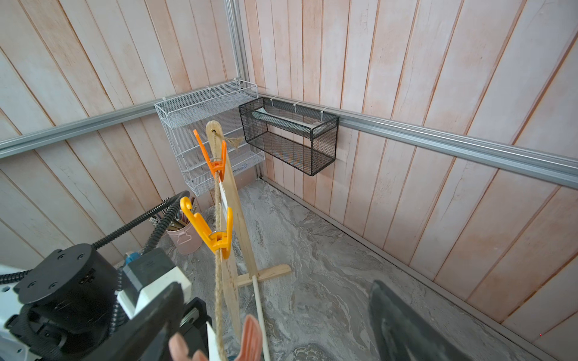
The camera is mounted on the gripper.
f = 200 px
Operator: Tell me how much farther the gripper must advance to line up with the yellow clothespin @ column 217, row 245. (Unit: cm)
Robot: about 8.1 cm
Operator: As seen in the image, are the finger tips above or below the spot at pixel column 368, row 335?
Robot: above
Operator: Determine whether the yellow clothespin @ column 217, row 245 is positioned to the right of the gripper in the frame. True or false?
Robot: false
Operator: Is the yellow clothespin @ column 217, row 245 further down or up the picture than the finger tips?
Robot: up
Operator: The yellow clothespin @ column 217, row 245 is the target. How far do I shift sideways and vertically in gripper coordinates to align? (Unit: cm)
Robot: left 5.8 cm, down 5.0 cm
